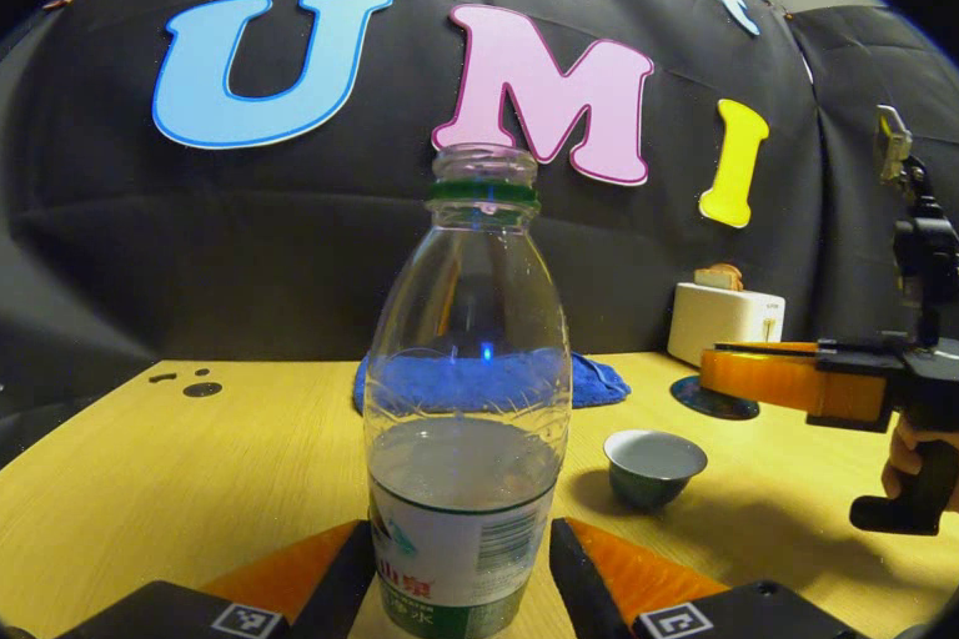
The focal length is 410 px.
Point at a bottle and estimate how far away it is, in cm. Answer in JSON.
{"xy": [467, 368], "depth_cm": 10.0}
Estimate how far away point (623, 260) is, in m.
0.631
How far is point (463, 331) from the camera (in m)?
0.099
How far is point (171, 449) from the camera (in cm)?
30.8
